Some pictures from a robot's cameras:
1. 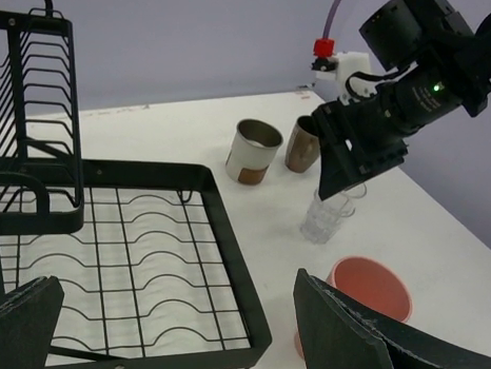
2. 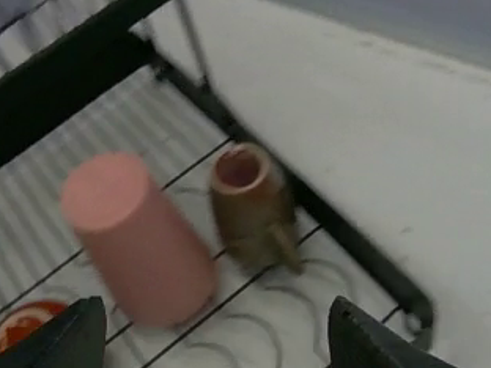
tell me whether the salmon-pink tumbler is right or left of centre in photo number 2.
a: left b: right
a

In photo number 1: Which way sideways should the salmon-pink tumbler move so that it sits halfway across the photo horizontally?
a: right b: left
b

